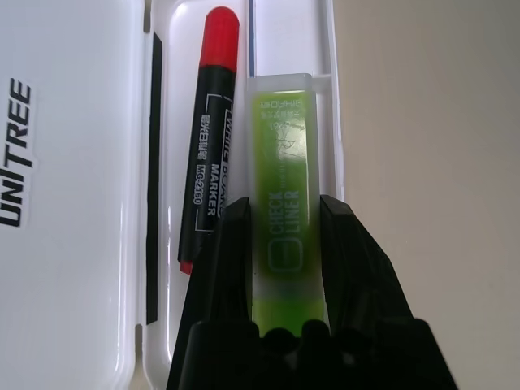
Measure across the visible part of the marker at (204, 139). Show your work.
True size ≈ 1.7 cm
Endpoints: (191, 138), (230, 143)
Size in pixels = √((230 - 191)² + (143 - 138)²) = 39 px
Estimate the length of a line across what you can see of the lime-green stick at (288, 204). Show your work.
True size ≈ 2.2 cm
Endpoints: (252, 205), (318, 204)
Size in pixels = √((318 - 252)² + (205 - 204)²) = 66 px
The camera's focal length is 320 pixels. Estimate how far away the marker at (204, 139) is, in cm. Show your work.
Depth = focal length × true size / size in pixels = 320 × 1.7 / 39 = 13.9 cm
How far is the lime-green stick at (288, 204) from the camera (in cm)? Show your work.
Depth = focal length × true size / size in pixels = 320 × 2.2 / 66 = 10.7 cm
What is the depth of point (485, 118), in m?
0.141
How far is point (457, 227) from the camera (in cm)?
13.6
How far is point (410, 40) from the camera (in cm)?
14.9
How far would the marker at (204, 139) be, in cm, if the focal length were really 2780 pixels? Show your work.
Depth = focal length × true size / size in pixels = 2780 × 1.7 / 39 = 121.2 cm
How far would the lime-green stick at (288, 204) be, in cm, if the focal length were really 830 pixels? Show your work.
Depth = focal length × true size / size in pixels = 830 × 2.2 / 66 = 27.7 cm
